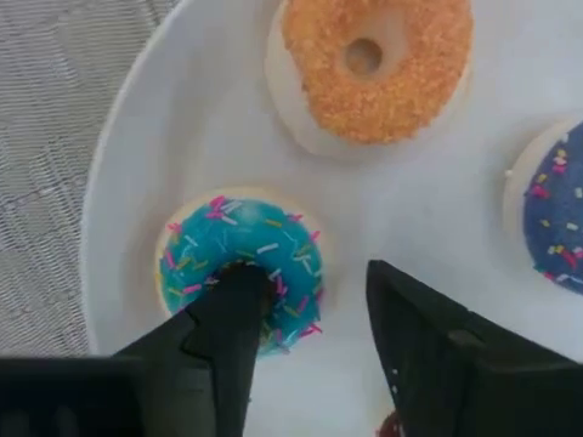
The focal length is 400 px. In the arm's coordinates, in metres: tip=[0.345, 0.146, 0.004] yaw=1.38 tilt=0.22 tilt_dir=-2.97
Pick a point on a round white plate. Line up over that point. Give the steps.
Round white plate: at (136, 158)
Where the gripper would land: (319, 285)
Error right in the image ≈ -0.046 m
Error up in the image ≈ 0.035 m
Image right, in the arm's axes = (cos(yaw), sin(yaw)) = (cos(1.38), sin(1.38)) = (0.190, 0.982)
Image up, in the arm's axes = (-sin(yaw), cos(yaw)) = (-0.982, 0.190)
Move = error right · image right + error up · image up = -0.046 · (0.190, 0.982) + 0.035 · (-0.982, 0.190) = (-0.043, -0.039) m
New position = tip + move = (0.345, 0.146) + (-0.043, -0.039) = (0.302, 0.107) m
Length of the move = √((-0.043)² + (-0.039)²) = 0.058 m
Lined up already (within 0.02 m)? 0.058 ≥ 0.02, so no
